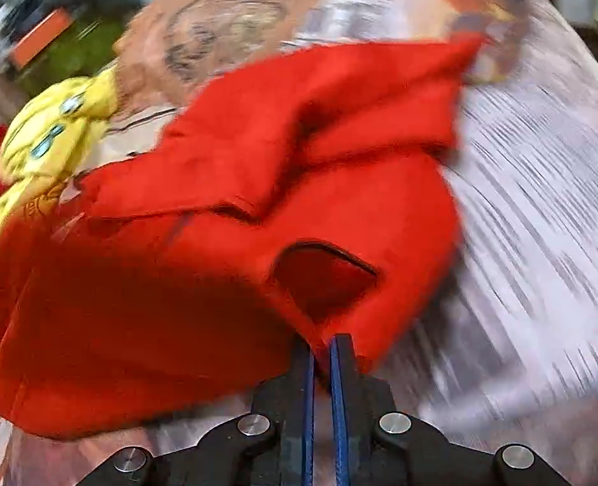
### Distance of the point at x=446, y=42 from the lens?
30.0 centimetres

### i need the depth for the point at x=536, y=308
18.4 centimetres

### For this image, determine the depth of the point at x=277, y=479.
6.6 centimetres

